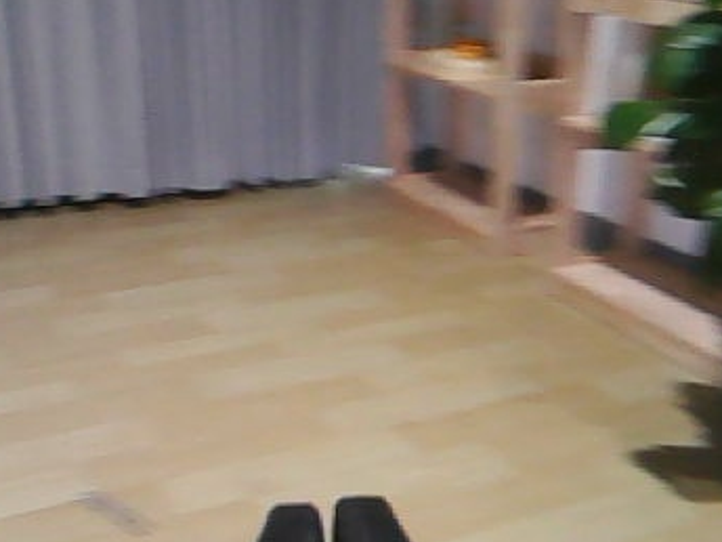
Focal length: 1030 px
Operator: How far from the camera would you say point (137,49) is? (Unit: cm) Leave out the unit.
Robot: 306.4
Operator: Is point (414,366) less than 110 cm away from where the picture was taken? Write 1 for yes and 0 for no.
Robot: 0
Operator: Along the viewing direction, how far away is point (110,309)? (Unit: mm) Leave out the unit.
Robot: 2401
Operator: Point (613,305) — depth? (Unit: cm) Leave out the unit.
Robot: 259.6
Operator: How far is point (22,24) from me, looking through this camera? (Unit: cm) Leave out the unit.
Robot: 312.0
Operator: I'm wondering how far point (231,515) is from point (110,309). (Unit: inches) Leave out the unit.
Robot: 36.0
